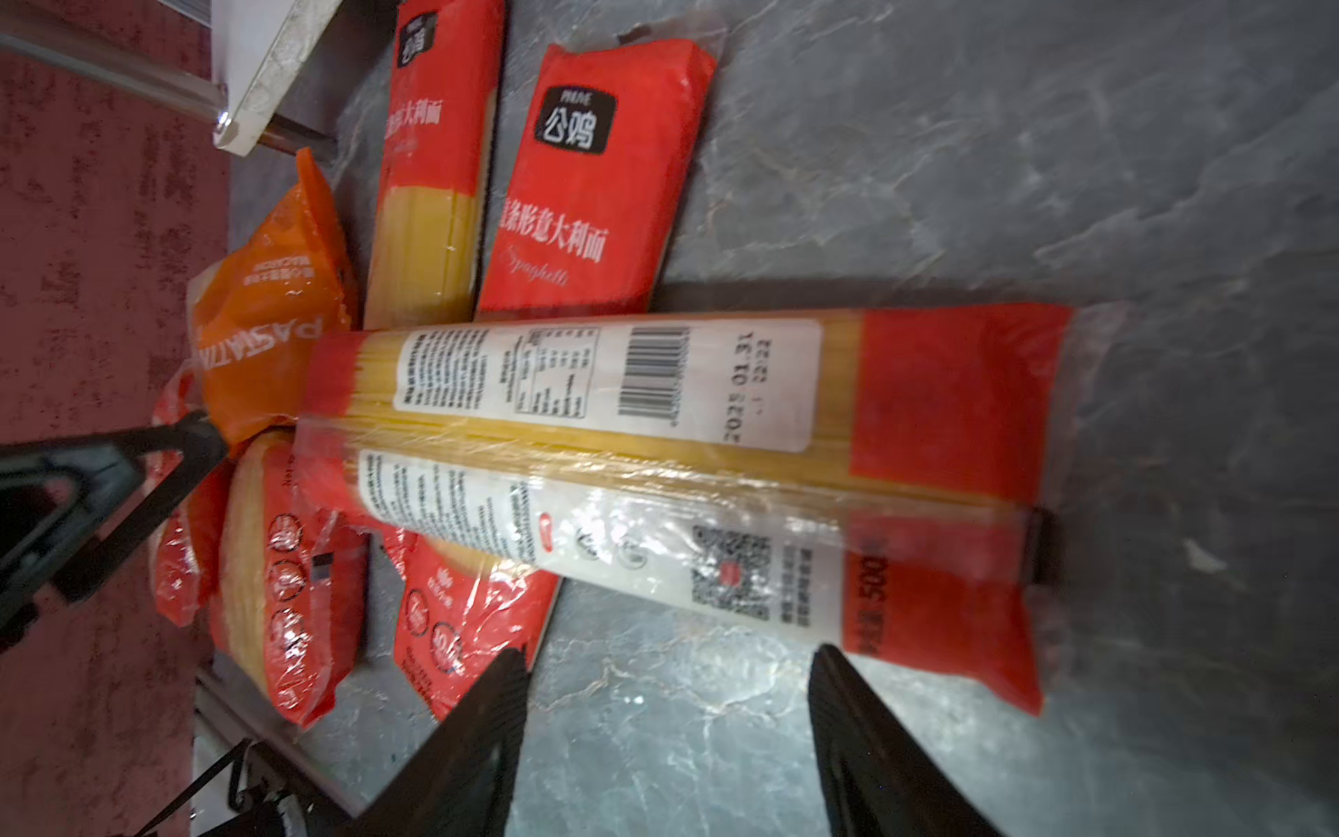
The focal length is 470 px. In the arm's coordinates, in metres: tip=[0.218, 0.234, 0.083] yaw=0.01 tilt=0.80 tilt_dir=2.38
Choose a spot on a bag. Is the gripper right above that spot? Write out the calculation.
Bag: at (653, 434)
Where the gripper would land: (755, 607)
Error right in the picture ≈ -0.031 m
Error up in the picture ≈ 0.045 m
Picture right, in the arm's axes = (cos(yaw), sin(yaw)) = (cos(0.01), sin(0.01)) = (1.000, 0.010)
Picture up, in the arm's axes = (-sin(yaw), cos(yaw)) = (-0.010, 1.000)
Move = error right · picture right + error up · picture up = -0.031 · (1.000, 0.010) + 0.045 · (-0.010, 1.000) = (-0.031, 0.045) m
Target = tip + move = (0.218, 0.234) + (-0.031, 0.045) = (0.187, 0.279) m
Length of the move = √((-0.031)² + 0.045²) = 0.055 m
Lined up (within 0.02 m)? 0.055 ≥ 0.02, so no
